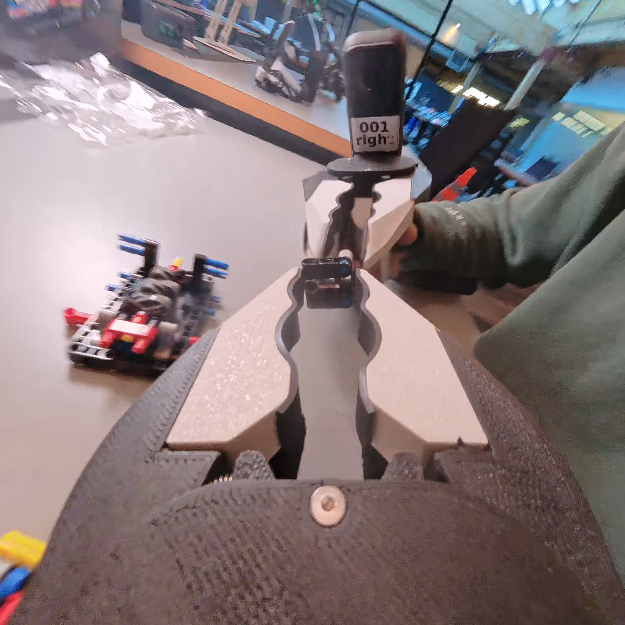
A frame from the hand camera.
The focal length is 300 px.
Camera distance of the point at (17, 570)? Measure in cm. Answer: 11.4 cm
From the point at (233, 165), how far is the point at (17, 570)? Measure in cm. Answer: 47.1 cm
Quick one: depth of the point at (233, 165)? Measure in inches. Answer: 18.2 in
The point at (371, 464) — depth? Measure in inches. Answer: 7.5 in
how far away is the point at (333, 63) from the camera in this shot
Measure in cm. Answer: 106.5 cm
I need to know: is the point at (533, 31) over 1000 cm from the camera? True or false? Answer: False
